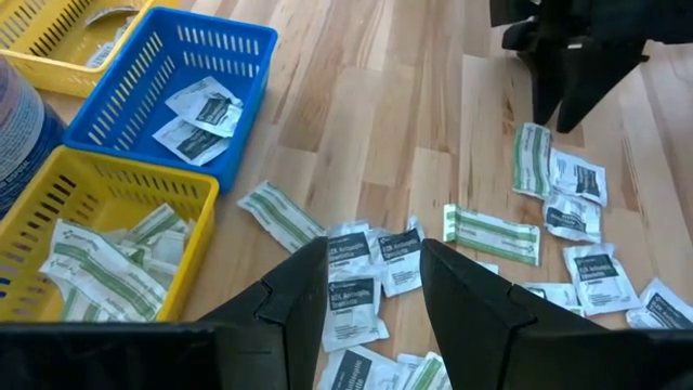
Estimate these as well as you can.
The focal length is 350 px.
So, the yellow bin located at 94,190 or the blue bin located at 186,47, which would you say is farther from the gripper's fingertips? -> the blue bin
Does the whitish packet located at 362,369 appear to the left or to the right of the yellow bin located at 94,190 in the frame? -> right
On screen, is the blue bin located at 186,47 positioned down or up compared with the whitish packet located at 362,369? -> up
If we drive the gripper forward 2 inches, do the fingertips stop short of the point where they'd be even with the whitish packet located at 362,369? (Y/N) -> Y
